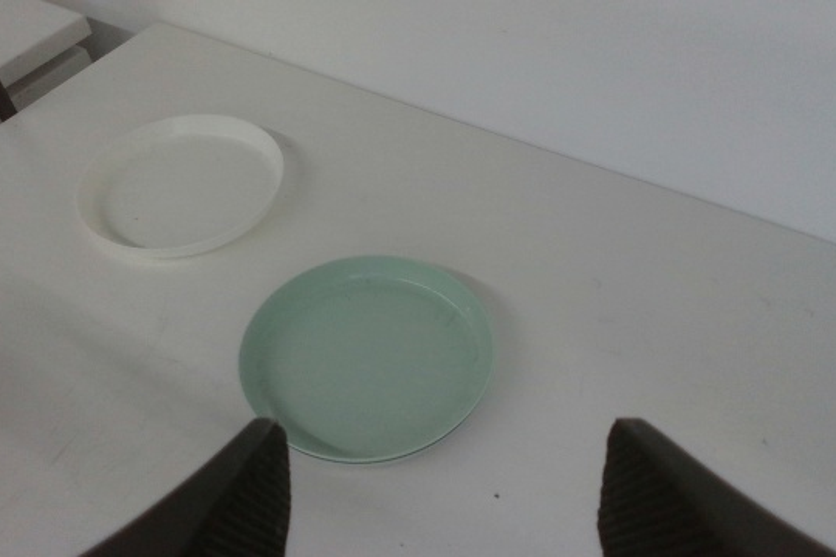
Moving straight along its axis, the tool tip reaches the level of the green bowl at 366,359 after 36 centimeters.
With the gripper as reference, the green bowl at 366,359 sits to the left.
